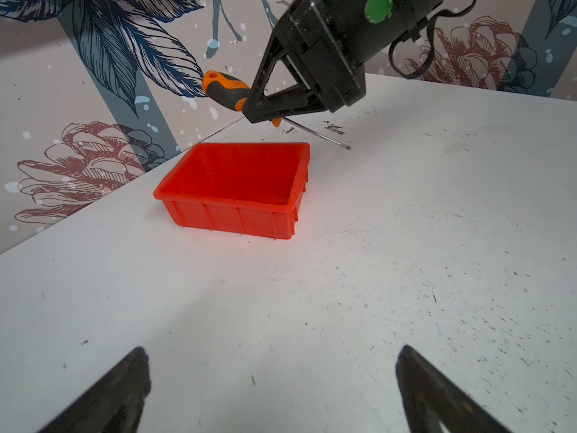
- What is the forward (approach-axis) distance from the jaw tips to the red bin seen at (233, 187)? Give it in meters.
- Estimated 0.333m.
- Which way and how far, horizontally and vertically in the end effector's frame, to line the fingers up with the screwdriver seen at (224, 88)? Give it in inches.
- Move the gripper 1.5in to the left and 3.3in up.
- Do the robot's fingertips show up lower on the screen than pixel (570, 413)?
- No.
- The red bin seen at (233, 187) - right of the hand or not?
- no
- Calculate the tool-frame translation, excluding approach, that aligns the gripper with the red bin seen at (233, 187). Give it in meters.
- In the end effector's frame, pointing the fingers straight at the red bin seen at (233, 187) calls for a shift of 0.057m to the left and 0.059m down.
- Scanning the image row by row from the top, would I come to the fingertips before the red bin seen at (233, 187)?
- No.
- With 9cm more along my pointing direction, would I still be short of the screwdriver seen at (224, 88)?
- yes
